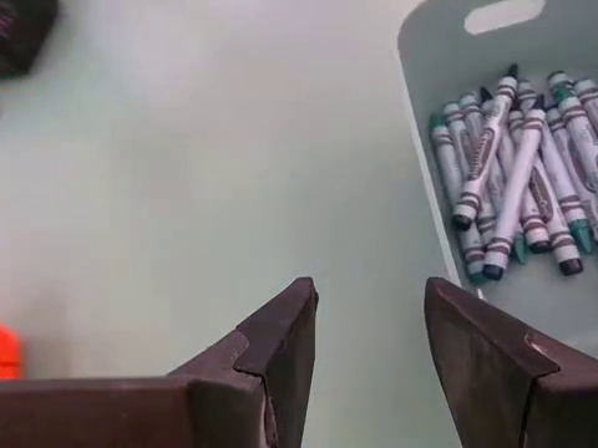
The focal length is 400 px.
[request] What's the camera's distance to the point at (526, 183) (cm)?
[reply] Its depth is about 16.2 cm.
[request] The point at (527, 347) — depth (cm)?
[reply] Somewhere near 6.4 cm.
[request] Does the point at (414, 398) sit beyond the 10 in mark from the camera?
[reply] no
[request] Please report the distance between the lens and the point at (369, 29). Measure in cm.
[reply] Approximately 26.1 cm.
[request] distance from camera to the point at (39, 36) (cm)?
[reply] Looks like 36.9 cm.
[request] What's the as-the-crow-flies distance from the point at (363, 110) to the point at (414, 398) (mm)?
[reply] roughly 155 mm
